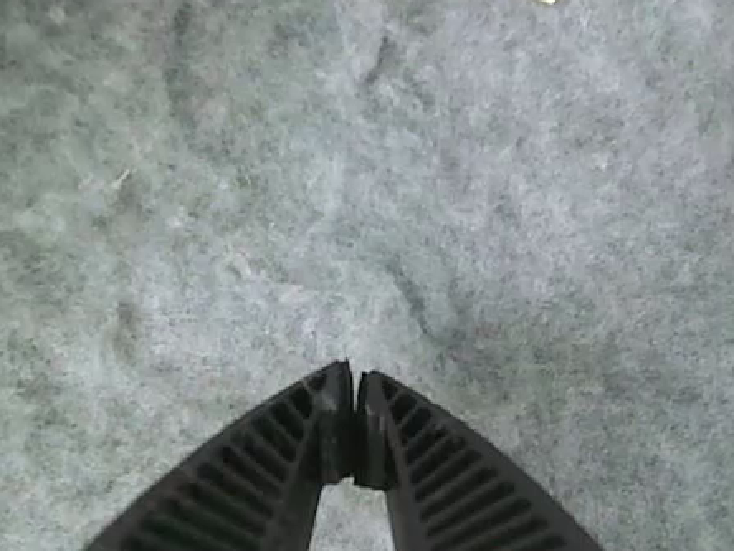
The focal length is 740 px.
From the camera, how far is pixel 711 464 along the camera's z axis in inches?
6.49

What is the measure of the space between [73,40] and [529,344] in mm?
114

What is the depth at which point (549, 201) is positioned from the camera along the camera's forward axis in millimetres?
161

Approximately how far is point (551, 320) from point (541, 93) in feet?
0.162

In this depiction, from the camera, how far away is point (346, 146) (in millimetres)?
159

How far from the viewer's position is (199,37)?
0.513 feet

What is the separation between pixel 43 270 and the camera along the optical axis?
0.157 m

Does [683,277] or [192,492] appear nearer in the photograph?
[192,492]

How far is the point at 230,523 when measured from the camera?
3.72 inches

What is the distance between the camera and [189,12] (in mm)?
156

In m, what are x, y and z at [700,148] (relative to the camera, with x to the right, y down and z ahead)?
(0.074, -0.028, 0.161)

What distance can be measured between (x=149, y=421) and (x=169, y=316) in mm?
22

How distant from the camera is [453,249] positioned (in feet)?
0.526

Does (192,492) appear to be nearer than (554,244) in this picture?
Yes

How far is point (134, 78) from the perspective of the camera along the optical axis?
0.156 meters

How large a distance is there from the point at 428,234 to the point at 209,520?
0.084 meters

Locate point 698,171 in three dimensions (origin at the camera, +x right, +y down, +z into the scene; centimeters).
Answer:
(7.3, -2.3, 16.2)

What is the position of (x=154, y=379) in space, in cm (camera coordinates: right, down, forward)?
(-4.4, 2.2, 15.8)

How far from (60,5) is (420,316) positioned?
0.319 feet

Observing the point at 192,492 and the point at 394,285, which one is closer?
the point at 192,492

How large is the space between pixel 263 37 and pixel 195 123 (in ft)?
0.075
